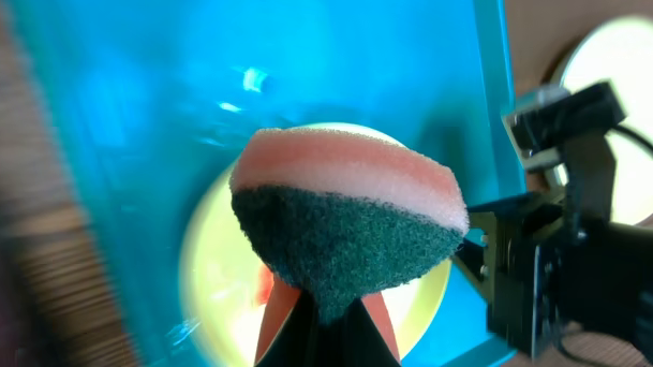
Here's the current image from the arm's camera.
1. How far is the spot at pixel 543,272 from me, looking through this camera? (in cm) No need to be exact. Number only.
16
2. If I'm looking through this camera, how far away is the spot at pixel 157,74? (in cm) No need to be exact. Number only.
20
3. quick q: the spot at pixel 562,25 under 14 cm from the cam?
no
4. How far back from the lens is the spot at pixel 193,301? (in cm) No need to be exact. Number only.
21
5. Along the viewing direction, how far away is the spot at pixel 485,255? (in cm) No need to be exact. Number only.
20
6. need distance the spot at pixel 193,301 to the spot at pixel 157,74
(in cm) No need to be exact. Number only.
14
